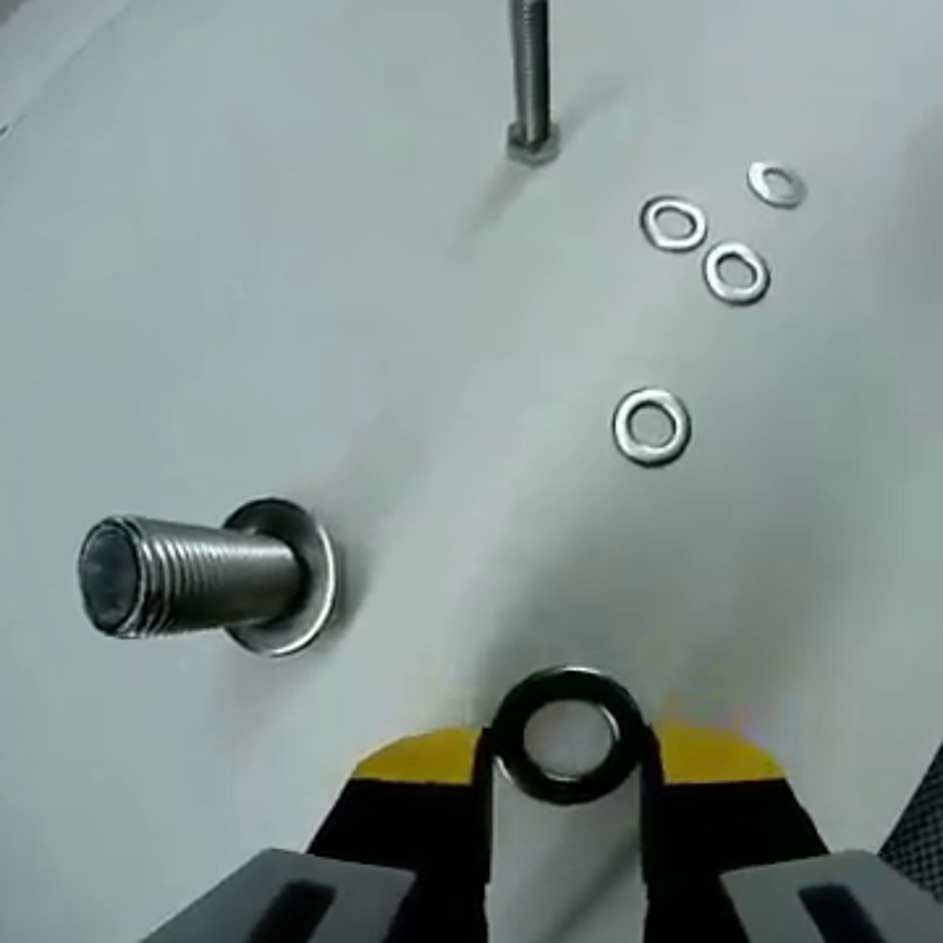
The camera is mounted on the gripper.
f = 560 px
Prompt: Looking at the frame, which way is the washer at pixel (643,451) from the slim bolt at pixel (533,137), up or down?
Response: down

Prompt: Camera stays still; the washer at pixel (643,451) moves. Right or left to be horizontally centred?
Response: left

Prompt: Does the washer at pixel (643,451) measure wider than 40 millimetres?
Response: No.

